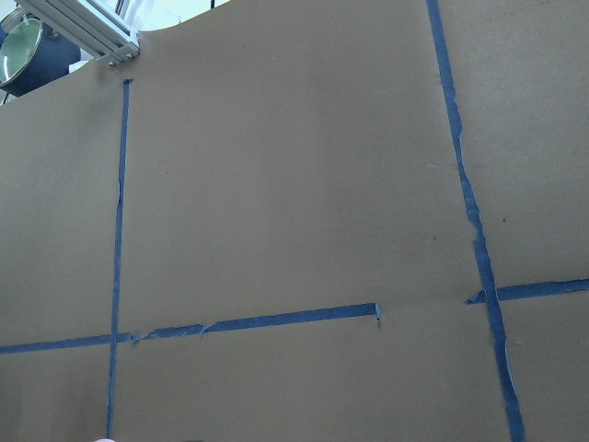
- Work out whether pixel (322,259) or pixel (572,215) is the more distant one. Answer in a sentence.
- The more distant is pixel (322,259).
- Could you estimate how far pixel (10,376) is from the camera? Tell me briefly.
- Looks like 0.538 metres.
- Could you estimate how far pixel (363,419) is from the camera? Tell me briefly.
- About 0.348 metres from the camera.
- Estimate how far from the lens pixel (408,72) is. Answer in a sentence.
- Pixel (408,72) sits about 0.409 metres away.
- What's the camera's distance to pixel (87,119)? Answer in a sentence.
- It's 0.601 metres away.
